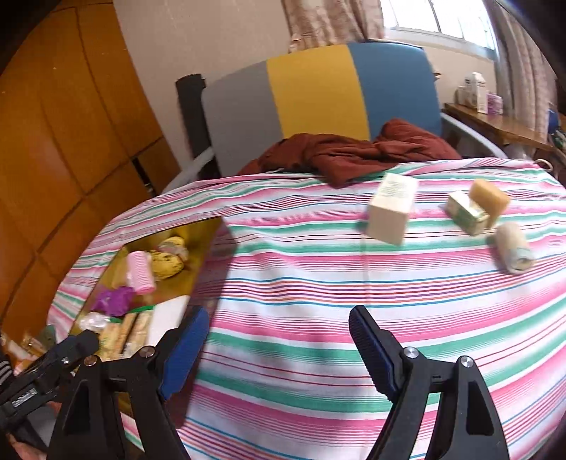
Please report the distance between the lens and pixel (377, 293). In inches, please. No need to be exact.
8 inches

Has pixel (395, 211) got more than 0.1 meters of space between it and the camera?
yes

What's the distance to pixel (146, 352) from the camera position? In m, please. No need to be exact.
0.07 meters

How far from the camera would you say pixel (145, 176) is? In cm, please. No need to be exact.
111 centimeters

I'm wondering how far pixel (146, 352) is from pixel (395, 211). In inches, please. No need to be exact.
10 inches

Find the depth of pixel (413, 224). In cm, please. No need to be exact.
26 centimeters

